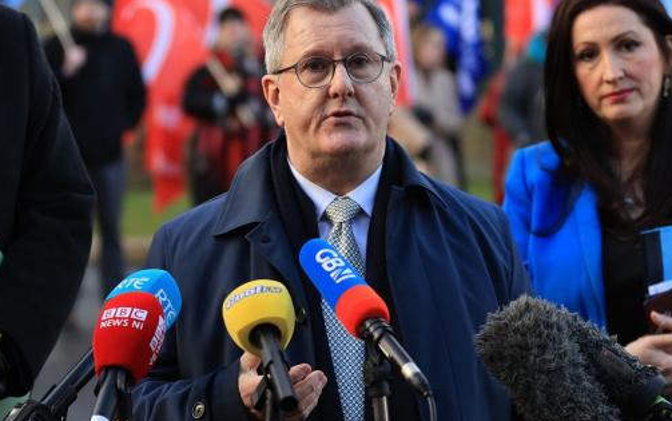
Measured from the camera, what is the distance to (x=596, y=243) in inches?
302

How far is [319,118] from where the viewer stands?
6354mm

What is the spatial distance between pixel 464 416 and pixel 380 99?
2.04ft

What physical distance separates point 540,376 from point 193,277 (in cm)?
104

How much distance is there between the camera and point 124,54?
72.9 feet

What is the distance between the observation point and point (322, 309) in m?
6.31

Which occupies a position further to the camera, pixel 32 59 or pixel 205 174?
pixel 205 174

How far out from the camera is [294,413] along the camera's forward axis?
17.4 ft

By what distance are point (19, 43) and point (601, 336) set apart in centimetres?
210

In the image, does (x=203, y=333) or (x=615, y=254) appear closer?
(x=203, y=333)

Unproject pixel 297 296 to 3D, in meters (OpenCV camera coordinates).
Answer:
(-0.07, 0.15, 6.22)

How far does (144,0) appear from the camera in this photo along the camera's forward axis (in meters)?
25.2

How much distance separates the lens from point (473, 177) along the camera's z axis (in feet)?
134

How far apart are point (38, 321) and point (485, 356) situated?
170cm

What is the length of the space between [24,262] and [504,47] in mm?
27758

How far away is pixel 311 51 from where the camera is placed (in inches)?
252

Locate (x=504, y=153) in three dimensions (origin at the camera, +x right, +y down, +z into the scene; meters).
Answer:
(1.22, -0.42, 25.24)

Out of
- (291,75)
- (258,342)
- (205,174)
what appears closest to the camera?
(258,342)

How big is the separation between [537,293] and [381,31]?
1364 millimetres

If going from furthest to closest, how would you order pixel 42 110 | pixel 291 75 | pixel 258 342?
pixel 42 110
pixel 291 75
pixel 258 342

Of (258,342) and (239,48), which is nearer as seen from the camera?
(258,342)

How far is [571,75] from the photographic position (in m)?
7.96

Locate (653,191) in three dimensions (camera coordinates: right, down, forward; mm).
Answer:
(708, -42, 7738)
